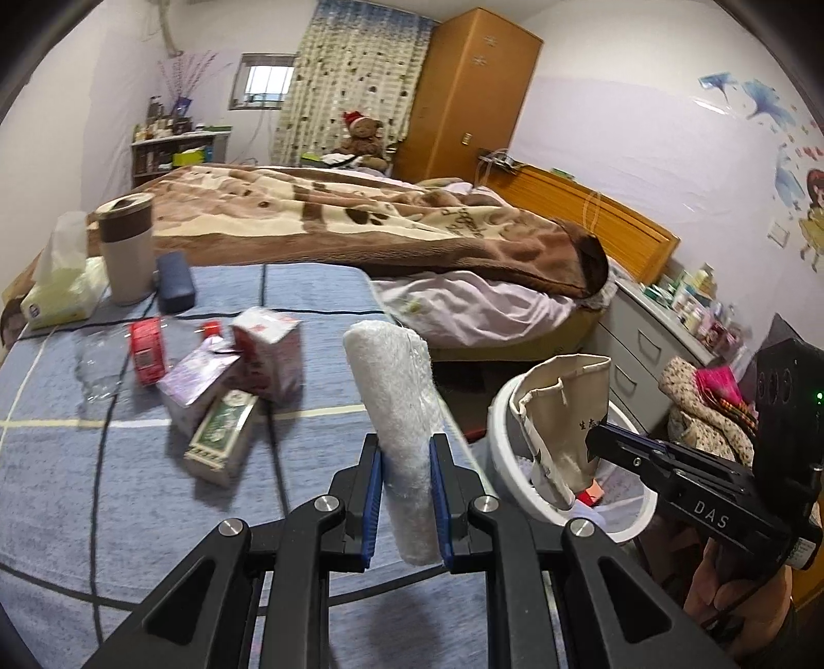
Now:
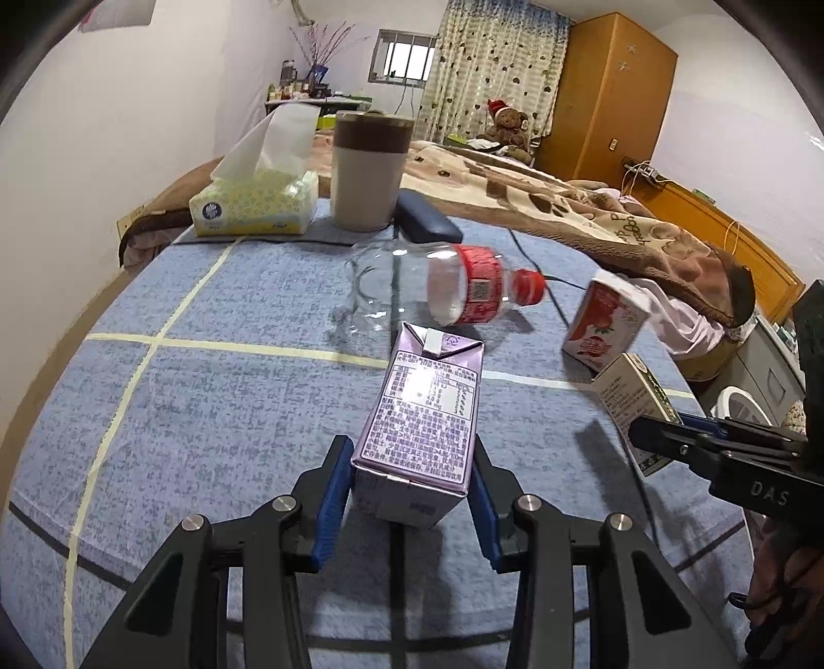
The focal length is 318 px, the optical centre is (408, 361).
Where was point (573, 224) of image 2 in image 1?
[390, 229]
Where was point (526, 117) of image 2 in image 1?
[381, 124]
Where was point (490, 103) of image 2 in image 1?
[345, 116]
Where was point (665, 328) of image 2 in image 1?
[488, 316]
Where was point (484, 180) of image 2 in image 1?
[301, 204]
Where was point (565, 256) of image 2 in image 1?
[316, 278]
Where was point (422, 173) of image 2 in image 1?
[242, 208]
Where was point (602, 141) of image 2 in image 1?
[455, 137]
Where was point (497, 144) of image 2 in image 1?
[351, 156]
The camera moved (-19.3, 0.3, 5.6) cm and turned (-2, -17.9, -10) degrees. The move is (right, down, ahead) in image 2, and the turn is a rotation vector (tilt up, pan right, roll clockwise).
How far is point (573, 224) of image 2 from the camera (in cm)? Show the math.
In image 1: (390, 229)
Lens distortion: too large to triangulate
Estimated depth ≈ 76.2 cm
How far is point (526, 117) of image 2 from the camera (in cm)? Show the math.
In image 1: (381, 124)
Lens distortion: too large to triangulate
Estimated depth ≈ 184.4 cm
